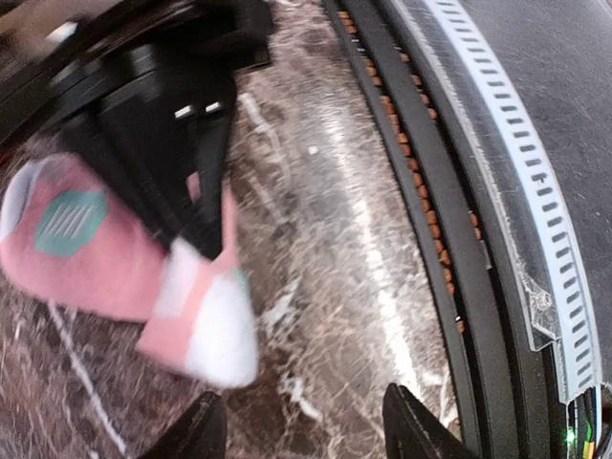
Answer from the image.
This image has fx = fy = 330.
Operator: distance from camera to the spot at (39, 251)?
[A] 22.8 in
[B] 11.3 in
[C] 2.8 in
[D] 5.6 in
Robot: D
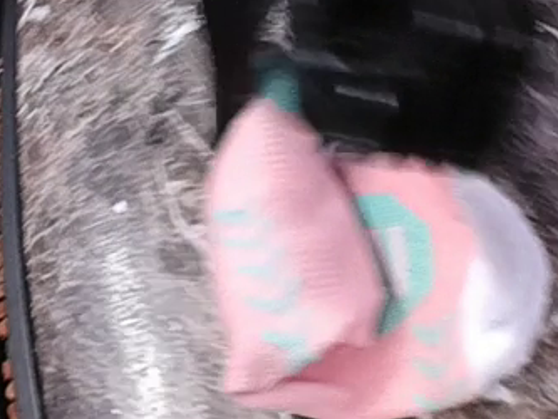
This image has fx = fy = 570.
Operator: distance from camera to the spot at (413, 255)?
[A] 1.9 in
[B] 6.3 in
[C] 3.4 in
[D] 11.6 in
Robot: B
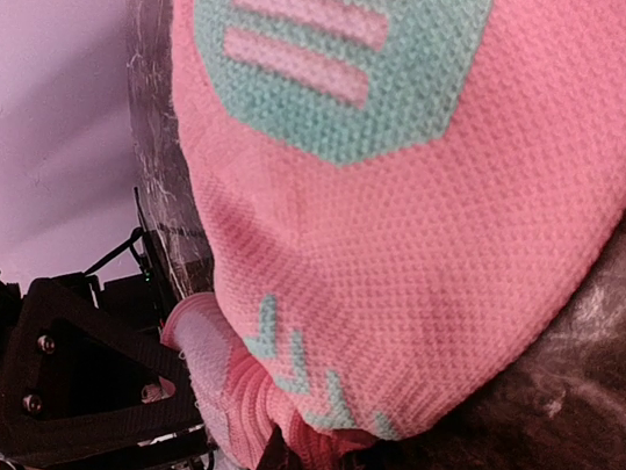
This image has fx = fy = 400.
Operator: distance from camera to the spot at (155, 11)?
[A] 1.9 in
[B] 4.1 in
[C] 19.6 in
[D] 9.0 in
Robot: D
